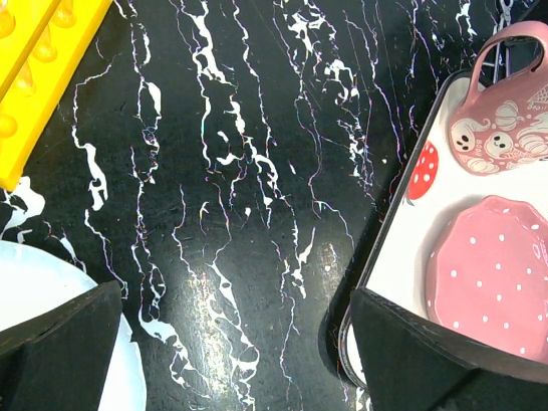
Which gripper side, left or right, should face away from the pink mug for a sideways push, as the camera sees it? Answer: left
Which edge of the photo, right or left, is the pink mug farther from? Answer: left
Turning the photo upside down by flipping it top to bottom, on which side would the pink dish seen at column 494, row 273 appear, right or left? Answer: right
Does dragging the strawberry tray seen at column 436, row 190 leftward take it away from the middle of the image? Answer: no
